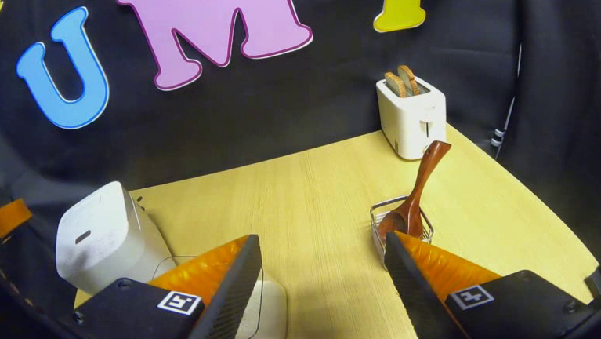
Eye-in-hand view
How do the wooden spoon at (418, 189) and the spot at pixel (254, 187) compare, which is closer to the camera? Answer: The wooden spoon at (418, 189)
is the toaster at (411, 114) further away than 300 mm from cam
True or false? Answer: True
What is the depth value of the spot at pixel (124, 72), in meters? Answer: Approx. 0.411 m
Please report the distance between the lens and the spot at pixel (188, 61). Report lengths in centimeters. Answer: Approx. 43.4 cm
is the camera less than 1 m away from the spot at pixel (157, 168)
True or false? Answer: True
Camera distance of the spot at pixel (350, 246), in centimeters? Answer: Approx. 43.4 cm
